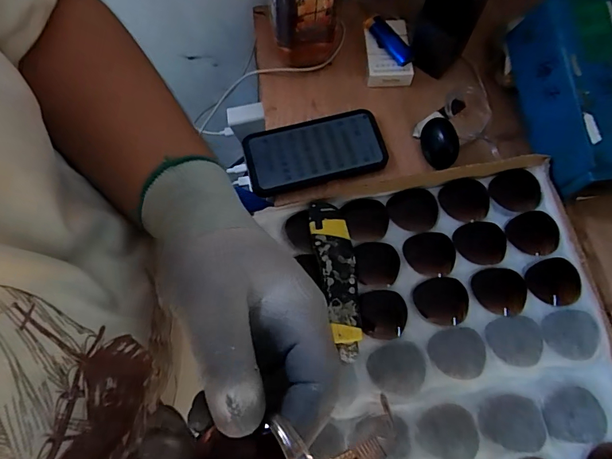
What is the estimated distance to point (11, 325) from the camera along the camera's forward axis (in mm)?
200

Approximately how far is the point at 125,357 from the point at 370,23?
49.9 cm

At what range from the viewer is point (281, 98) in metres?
0.540

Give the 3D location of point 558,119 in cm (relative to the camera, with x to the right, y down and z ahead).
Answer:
(26.6, -11.6, 43.7)

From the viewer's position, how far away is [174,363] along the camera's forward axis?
26.7 cm

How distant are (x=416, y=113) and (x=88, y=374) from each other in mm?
461

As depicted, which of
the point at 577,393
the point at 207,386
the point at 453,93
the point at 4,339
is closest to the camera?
the point at 207,386

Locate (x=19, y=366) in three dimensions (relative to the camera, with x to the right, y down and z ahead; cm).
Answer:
(-13.7, 6.6, 20.0)

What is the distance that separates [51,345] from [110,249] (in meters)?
0.064

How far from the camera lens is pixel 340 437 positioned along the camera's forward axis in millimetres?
387

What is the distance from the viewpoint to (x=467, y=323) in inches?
16.40

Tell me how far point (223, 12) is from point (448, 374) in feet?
1.866

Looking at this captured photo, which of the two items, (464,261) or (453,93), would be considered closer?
(464,261)

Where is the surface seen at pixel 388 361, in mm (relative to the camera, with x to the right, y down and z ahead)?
(80, 129, 407)

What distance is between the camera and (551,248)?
450 millimetres

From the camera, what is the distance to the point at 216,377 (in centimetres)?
17.7

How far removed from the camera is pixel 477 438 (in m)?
0.380

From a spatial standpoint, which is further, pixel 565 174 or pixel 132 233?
pixel 565 174

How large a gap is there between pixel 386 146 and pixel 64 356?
0.404 meters

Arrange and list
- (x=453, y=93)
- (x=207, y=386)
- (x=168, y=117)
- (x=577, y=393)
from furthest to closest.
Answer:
(x=453, y=93) → (x=577, y=393) → (x=168, y=117) → (x=207, y=386)

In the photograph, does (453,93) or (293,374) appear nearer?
(293,374)

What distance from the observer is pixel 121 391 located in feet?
0.777

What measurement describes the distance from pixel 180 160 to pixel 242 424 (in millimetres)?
143
